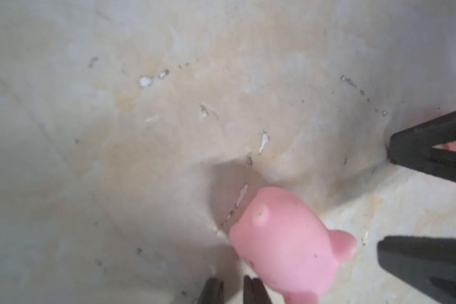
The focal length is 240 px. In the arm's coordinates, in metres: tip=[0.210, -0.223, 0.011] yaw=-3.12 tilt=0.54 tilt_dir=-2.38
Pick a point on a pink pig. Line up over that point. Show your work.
Pink pig: at (294, 252)
Spot straight below the gripper: (225, 281)
Offset right in the image ~ 0.010 m
Offset up in the image ~ 0.023 m
Image right, in the arm's axes = (cos(yaw), sin(yaw)) = (cos(-3.12), sin(-3.12)) = (-1.000, -0.022)
Image up, in the arm's axes = (-sin(yaw), cos(yaw)) = (0.022, -1.000)
Move = offset right * image right + offset up * image up = 0.010 * (-1.000, -0.022) + 0.023 * (0.022, -1.000) = (-0.009, -0.023) m
New position = tip + move = (0.210, -0.223) + (-0.009, -0.023) = (0.201, -0.246) m
Length of the move = sqrt((-0.009)**2 + (-0.023)**2) = 0.025 m
Lined up to begin with (within 0.02 m)? 0.025 >= 0.02, so no
